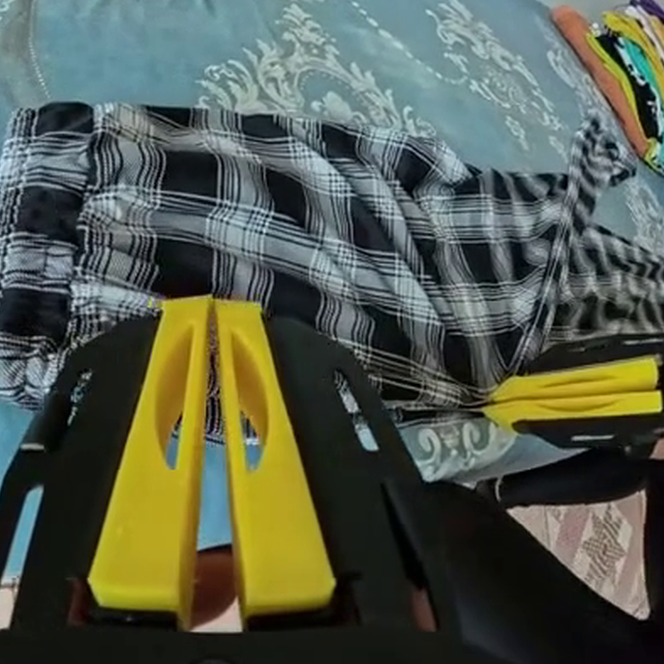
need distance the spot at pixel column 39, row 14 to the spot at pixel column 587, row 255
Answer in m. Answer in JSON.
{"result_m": 0.746}
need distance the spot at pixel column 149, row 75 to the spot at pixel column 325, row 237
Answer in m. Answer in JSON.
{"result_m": 0.219}
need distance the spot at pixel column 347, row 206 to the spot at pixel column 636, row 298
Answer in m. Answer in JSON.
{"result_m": 0.567}
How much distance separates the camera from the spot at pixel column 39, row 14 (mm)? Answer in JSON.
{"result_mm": 327}
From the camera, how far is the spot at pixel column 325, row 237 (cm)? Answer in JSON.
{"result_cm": 37.5}
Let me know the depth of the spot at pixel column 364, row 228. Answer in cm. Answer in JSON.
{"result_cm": 39.9}
